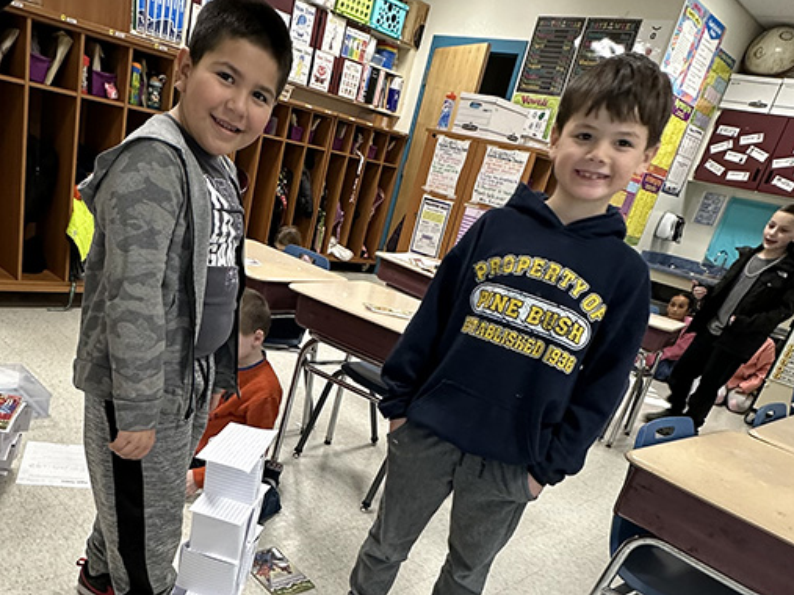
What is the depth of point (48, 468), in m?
2.072
